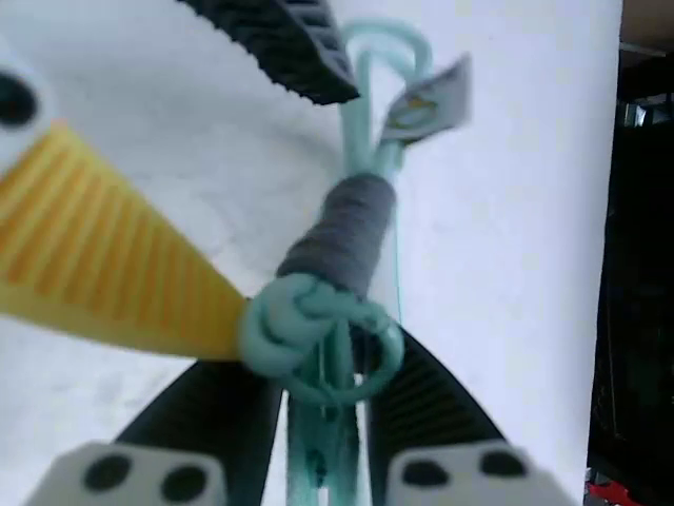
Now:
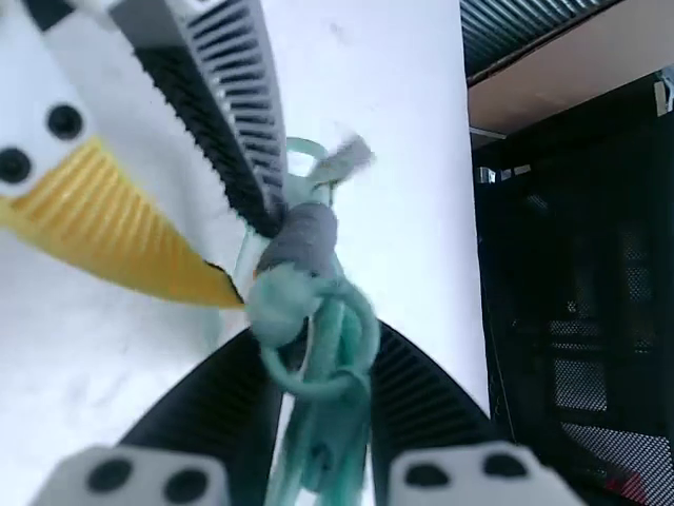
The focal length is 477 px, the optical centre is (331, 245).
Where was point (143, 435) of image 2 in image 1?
on the gripper
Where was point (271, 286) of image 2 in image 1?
moved
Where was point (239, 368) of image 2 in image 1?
on the gripper
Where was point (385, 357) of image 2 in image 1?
on the gripper
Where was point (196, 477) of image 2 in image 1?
on the gripper
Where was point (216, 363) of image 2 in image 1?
on the gripper
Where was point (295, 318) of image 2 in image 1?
moved
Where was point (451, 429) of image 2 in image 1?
on the gripper
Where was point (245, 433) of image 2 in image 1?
on the gripper
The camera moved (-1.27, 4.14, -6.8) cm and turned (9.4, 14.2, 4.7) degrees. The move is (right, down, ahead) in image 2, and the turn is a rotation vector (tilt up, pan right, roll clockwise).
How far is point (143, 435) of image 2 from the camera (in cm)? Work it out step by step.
Same point in image 1: it moves with the camera, so can't triangulate
Depth ≈ 8.4 cm
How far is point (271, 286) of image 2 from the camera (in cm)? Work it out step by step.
Same point in image 1: it moved, so can't triangulate
Depth ≈ 10.4 cm
